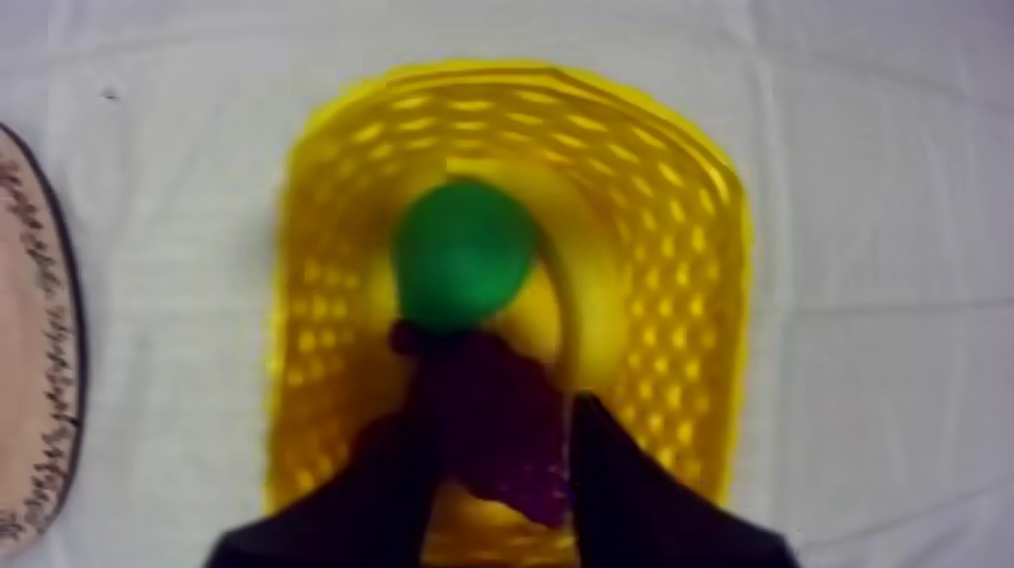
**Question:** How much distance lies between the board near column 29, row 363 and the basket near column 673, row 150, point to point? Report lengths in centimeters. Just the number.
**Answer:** 36.6

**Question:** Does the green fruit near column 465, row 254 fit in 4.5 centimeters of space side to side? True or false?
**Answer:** False.

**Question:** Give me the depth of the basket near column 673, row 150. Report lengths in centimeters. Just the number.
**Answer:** 22.8

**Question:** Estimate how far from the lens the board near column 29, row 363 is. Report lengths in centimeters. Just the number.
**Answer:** 25.2

